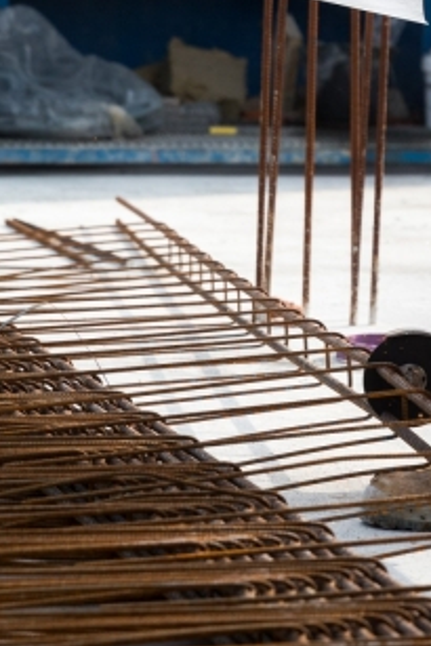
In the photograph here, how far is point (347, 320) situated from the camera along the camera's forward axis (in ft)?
25.9

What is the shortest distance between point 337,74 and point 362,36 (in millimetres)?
7507

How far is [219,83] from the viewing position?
1631 centimetres

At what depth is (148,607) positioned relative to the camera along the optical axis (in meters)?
3.84

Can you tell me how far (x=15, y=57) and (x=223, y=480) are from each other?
9.63 metres

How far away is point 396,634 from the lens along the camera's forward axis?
3761mm

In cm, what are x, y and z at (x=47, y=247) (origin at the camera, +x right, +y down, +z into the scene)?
(-45, -20, 952)

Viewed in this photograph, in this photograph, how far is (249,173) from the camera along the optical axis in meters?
14.5

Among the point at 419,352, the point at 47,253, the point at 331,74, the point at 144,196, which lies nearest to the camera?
the point at 419,352

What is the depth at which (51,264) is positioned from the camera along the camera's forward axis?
902 centimetres

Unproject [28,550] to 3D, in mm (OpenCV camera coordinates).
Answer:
(-218, 265, 4160)

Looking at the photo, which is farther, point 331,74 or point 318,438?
point 331,74

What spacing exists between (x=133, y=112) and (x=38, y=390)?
869cm

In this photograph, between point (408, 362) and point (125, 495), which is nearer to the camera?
point (125, 495)

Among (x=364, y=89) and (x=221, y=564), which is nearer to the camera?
(x=221, y=564)

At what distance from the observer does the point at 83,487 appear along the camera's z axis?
192 inches

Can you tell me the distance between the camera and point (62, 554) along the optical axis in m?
4.25

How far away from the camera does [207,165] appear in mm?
14871

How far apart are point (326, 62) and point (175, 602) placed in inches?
477

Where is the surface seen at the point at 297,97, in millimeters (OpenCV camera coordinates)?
(375, -1029, 16277)

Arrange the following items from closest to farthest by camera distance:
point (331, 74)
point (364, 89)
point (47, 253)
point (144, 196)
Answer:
point (364, 89), point (47, 253), point (144, 196), point (331, 74)

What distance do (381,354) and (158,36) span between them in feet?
37.8

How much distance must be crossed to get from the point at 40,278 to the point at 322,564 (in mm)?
4191
